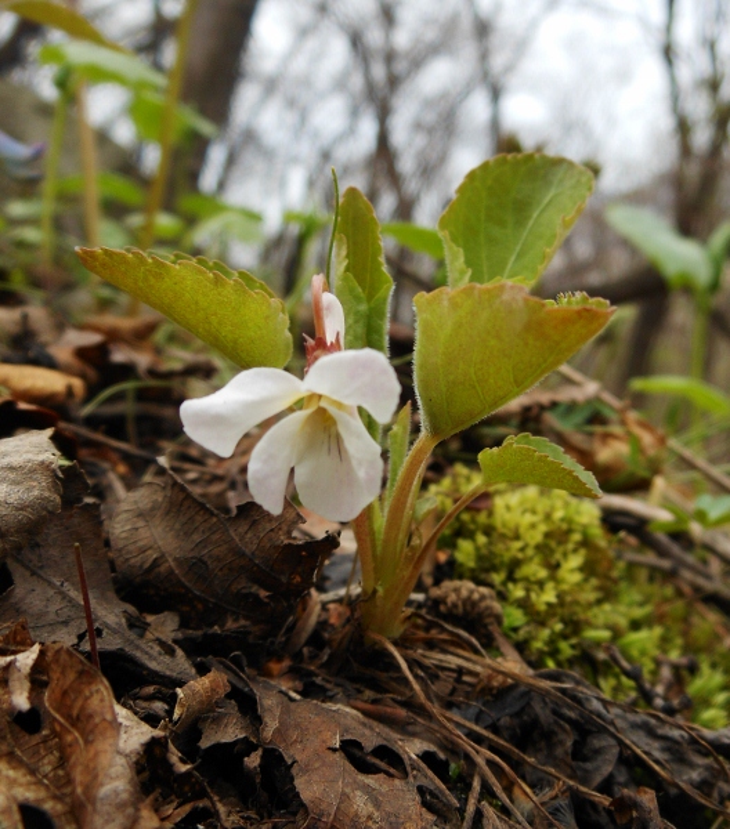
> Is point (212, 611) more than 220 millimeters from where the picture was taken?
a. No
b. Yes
a. No
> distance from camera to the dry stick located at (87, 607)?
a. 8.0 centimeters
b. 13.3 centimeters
a. 8.0 centimeters
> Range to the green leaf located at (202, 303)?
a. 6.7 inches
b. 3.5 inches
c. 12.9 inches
b. 3.5 inches
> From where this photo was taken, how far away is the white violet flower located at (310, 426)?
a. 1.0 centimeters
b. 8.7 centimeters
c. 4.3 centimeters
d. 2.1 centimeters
b. 8.7 centimeters
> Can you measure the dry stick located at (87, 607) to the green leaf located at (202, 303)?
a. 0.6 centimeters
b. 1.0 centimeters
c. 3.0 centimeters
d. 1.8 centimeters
c. 3.0 centimeters
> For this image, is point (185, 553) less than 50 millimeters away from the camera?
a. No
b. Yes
a. No
